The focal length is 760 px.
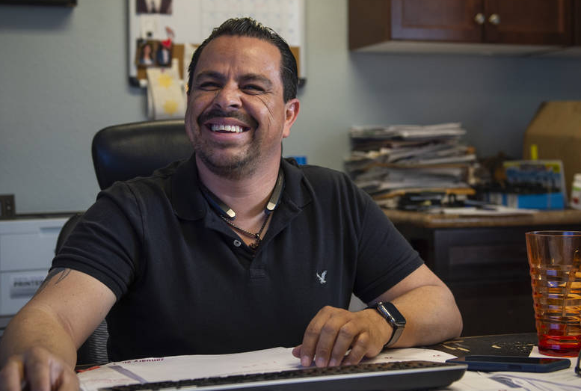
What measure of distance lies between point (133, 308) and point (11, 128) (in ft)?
5.22

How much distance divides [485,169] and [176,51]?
1353 millimetres

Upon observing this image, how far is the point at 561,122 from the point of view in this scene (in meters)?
3.04

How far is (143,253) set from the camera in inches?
53.3

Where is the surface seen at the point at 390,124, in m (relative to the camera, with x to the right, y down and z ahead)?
(0.41, -0.29, 3.10)

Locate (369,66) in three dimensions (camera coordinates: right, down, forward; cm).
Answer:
(32, -53, 307)

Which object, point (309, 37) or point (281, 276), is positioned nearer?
point (281, 276)

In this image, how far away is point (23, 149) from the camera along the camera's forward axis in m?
2.74

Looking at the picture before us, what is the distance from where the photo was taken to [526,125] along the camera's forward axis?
129 inches

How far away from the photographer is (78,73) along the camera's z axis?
2.79m

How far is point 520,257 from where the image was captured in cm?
254

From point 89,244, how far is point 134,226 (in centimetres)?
10

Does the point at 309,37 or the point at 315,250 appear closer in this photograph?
the point at 315,250

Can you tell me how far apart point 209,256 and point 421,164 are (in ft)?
5.34

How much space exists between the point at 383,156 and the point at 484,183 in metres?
0.50

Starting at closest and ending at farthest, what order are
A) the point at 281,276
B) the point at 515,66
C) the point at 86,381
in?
the point at 86,381 → the point at 281,276 → the point at 515,66

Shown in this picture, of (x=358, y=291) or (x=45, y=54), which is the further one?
(x=45, y=54)

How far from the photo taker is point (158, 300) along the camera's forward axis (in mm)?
1352

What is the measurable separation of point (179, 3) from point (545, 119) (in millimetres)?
1572

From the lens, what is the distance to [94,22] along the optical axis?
9.14 ft

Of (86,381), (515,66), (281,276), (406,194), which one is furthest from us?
(515,66)

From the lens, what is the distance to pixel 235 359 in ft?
3.51

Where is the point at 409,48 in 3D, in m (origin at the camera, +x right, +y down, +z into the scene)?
(0.48, -0.59, 3.00)
